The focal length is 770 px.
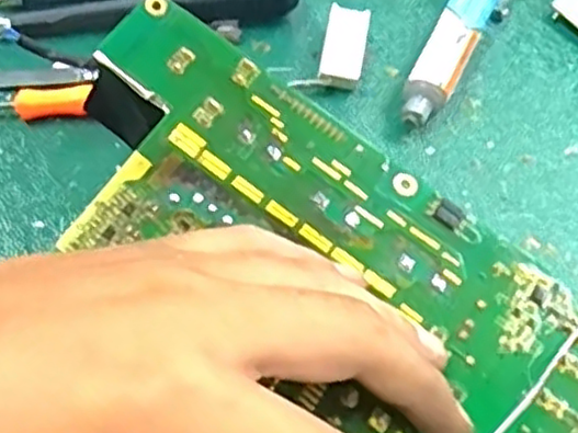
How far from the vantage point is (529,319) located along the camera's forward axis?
0.24 m

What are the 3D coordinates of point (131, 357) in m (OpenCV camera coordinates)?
(-0.031, 0.028, 0.149)

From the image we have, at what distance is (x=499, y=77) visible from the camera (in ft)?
1.13

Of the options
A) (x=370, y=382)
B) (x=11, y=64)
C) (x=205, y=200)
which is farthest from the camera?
(x=11, y=64)

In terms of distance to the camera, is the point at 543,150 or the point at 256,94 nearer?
the point at 256,94

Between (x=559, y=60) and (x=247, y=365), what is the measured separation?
0.804ft

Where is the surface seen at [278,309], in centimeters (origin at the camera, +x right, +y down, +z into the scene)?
(-0.3, 2.1, 17.4)

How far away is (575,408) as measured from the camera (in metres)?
0.23

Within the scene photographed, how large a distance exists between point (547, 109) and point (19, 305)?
25.5cm

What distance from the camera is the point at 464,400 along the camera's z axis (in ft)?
0.73

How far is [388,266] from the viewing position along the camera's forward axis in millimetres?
231

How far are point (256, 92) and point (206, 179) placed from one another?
33 millimetres

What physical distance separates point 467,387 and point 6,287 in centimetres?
13.0

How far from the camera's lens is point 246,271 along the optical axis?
0.18 meters

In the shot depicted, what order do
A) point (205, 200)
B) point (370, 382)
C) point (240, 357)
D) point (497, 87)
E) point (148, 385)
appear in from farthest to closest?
point (497, 87) > point (205, 200) > point (370, 382) > point (240, 357) > point (148, 385)

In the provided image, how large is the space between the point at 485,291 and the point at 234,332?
3.88 inches

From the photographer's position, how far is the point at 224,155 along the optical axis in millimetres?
232

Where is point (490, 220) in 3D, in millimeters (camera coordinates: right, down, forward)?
(78, 1, 311)

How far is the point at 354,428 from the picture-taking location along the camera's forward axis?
0.21 metres

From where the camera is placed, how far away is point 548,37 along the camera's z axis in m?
0.36

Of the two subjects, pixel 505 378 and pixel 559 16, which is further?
pixel 559 16

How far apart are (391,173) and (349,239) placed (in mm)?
27

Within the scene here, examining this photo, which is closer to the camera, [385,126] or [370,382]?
[370,382]
